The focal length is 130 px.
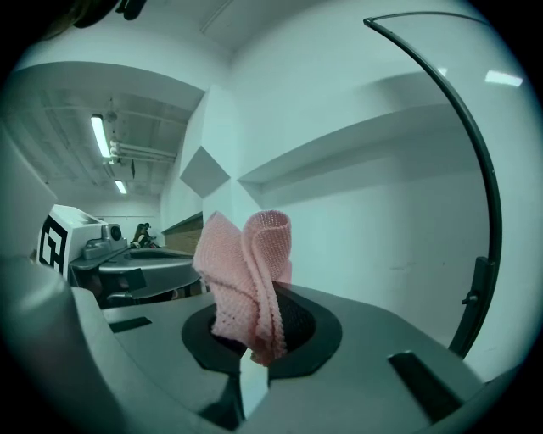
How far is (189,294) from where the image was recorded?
3.627 feet

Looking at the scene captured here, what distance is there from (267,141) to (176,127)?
2.402 m

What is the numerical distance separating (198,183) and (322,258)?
0.791 m

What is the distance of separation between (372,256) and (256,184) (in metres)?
0.628

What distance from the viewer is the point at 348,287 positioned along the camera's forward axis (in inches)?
16.35

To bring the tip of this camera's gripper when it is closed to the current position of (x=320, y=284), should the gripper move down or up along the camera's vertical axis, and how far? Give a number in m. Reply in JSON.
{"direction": "down", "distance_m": 0.230}

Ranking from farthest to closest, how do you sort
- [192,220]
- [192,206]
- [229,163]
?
[192,220]
[192,206]
[229,163]

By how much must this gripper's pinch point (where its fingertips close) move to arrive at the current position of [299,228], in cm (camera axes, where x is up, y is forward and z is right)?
(0.7, 45.3, 13.4)

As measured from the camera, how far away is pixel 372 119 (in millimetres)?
230

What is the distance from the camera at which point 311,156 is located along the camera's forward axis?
441 mm

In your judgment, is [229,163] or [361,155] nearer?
[361,155]

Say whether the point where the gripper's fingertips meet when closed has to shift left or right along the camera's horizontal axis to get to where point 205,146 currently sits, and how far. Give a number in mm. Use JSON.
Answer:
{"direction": "left", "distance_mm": 282}

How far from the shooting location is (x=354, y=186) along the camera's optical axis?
0.406 meters

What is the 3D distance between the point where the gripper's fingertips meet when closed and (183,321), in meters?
0.071

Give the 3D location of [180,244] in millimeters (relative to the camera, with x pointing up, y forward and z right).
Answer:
(-511, 2160, -1743)

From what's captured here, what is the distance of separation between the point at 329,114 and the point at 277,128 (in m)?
0.195

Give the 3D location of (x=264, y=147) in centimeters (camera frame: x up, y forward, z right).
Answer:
(27.7, 46.7, -2.4)

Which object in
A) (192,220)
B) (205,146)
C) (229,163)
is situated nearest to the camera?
(205,146)

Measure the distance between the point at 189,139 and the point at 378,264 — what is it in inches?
43.85

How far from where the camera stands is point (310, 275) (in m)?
0.523

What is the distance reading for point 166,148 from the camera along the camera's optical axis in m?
1.899

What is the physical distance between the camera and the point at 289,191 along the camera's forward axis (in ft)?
1.920

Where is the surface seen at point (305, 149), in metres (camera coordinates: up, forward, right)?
(0.229, 0.390, 0.118)

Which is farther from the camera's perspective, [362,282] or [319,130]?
[362,282]

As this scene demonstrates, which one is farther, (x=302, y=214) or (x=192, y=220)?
(x=192, y=220)

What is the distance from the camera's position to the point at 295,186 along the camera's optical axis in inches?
22.22

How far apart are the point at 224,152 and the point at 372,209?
669 mm
